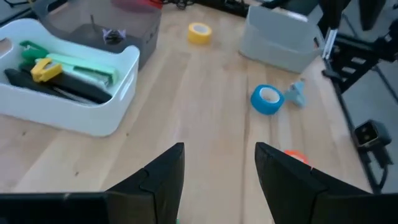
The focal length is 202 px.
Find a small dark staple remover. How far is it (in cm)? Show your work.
Location: (112, 35)
Endpoints: (102, 36), (125, 36)
Size in pixels = 125 - 102 = 23 px
Physical size ~ 4.6 cm
Distance = focal length * physical size / size in pixels = 202 * 4.6 / 23 = 40.4 cm
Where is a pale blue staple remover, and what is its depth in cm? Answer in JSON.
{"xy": [297, 93], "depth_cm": 43.9}
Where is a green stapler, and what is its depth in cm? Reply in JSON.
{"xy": [81, 68], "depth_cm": 34.1}
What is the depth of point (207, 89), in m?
0.418
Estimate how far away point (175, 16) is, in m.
0.580
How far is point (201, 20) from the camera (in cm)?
59.9
